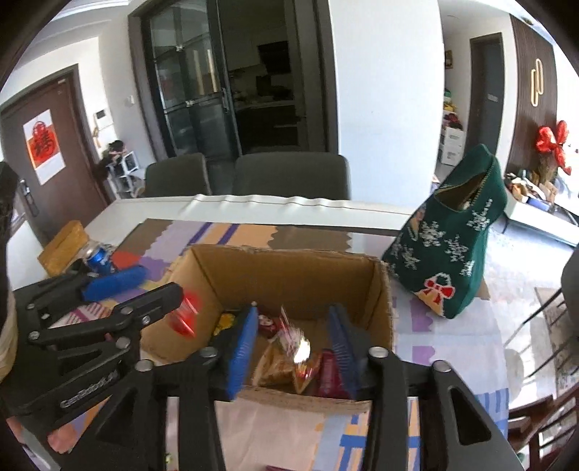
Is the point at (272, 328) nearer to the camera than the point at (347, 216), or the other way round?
the point at (272, 328)
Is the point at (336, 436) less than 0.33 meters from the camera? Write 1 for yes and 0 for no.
1
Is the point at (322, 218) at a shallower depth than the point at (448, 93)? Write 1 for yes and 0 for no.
1
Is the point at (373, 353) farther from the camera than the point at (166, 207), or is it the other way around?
the point at (166, 207)
